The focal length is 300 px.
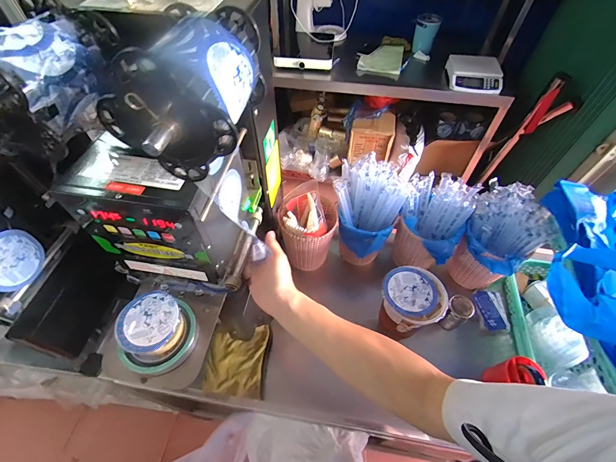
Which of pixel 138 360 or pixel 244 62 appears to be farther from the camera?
pixel 138 360

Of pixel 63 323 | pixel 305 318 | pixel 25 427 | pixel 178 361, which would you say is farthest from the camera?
pixel 25 427

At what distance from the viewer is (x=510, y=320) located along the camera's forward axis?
2.327ft

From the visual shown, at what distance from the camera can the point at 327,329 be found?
1.454 ft

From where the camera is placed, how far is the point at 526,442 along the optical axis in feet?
0.86

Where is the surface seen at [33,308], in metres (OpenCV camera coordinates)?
(-0.523, 0.148, 0.576)

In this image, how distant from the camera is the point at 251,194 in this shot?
57.0 centimetres

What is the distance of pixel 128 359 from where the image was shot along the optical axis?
1.552 feet

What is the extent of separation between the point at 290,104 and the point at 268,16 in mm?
584

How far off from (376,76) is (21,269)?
1599mm

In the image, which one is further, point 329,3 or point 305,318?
point 329,3

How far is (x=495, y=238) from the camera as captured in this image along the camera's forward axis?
2.170 feet

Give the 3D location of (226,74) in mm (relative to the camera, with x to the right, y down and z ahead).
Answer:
(-79, -152, 292)

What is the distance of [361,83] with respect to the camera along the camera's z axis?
5.151 ft

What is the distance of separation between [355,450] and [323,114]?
1.61 metres

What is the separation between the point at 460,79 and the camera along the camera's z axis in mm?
1381

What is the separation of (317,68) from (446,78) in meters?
0.63

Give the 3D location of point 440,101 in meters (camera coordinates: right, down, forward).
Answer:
(0.668, -0.651, 1.523)

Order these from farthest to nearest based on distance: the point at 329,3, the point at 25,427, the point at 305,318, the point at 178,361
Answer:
the point at 329,3, the point at 25,427, the point at 178,361, the point at 305,318

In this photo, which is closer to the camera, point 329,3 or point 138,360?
point 138,360

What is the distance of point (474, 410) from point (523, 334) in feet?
1.56

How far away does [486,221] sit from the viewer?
0.63 m

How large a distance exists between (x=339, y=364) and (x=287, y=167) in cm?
159.1
